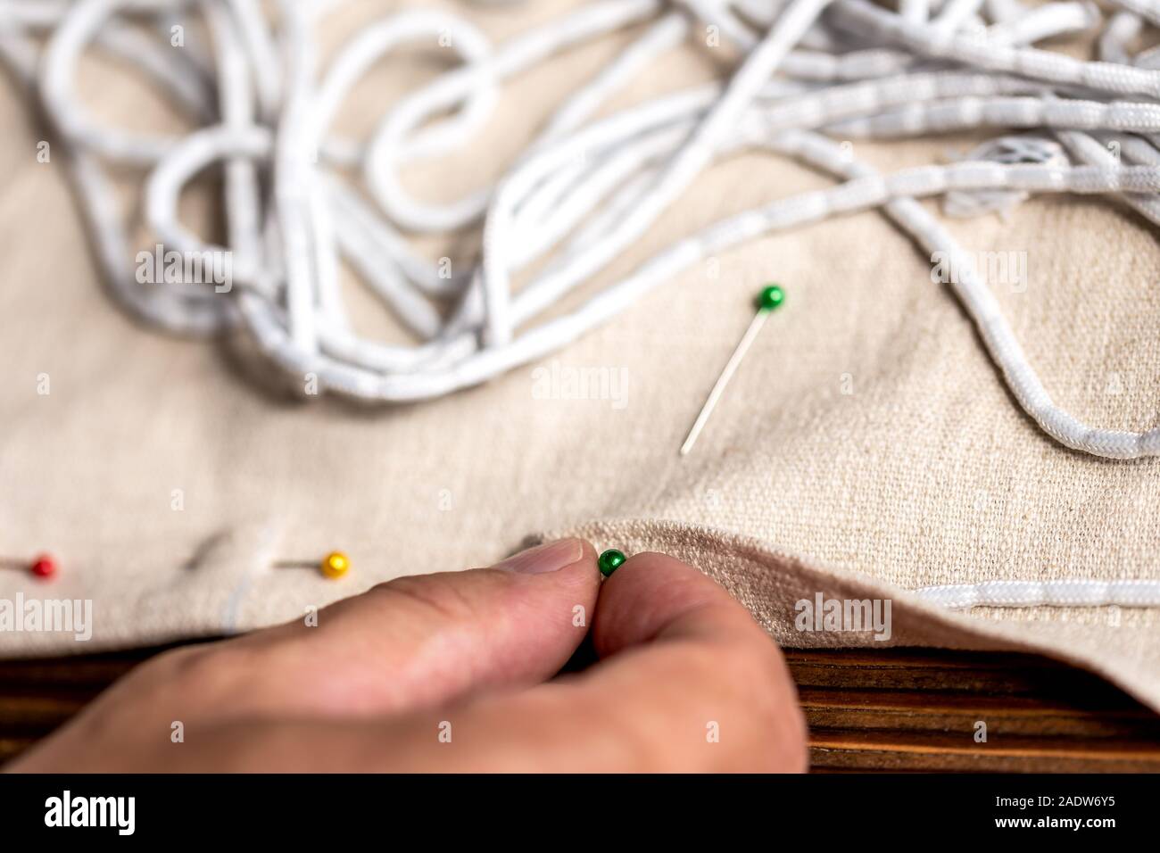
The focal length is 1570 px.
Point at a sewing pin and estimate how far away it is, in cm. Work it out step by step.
Location: (742, 347)
Edge pixels: (681, 454), (777, 285)
Span in the image = √((777 - 681)² + (454 - 285)²) = 194 px
True span ≈ 3.1 cm
Distance = focal length × true span / span in the image = 1570 × 3.1 / 194 = 25.1 cm
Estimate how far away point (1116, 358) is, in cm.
23.0
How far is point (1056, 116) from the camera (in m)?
0.24
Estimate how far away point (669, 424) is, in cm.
24.8
